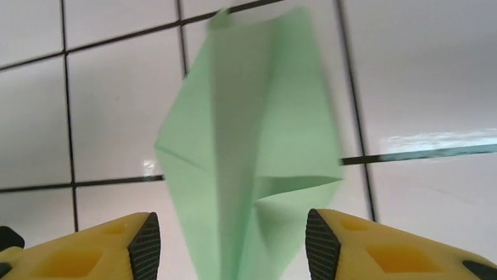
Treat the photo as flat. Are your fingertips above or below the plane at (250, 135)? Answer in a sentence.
The fingertips appear below the plane at (250, 135) in the photo.

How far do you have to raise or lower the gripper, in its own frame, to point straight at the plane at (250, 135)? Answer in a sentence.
Move the gripper 3.5 cm down.

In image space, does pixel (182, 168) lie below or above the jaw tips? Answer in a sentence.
Pixel (182, 168) appears above the jaw tips in the camera image.

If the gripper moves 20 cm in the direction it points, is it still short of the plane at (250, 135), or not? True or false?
False

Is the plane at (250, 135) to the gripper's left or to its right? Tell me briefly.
Right, as far as I can tell.

